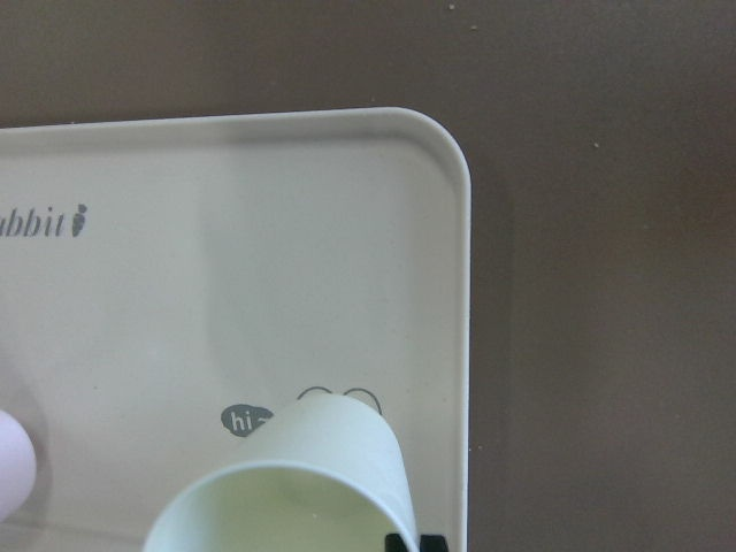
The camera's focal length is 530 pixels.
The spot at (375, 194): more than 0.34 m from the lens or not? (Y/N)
N

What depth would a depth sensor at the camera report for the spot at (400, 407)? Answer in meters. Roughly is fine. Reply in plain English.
The spot at (400, 407) sits 0.23 m from the camera.

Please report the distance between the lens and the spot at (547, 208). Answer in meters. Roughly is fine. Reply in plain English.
The photo places the spot at (547, 208) at a depth of 0.22 m.

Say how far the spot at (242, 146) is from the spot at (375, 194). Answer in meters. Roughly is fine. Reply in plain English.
The spot at (375, 194) lies at a distance from the spot at (242, 146) of about 0.07 m.

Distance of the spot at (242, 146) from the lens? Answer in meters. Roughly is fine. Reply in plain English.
In camera coordinates, the spot at (242, 146) has a depth of 0.24 m.

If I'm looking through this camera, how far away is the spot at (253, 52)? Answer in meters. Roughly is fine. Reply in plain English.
In this image, the depth of the spot at (253, 52) is roughly 0.24 m.

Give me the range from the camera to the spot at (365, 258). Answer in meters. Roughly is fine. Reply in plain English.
The range from the camera to the spot at (365, 258) is 0.23 m.

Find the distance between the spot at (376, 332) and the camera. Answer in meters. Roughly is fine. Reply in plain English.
The z-distance from the camera to the spot at (376, 332) is 0.24 m.

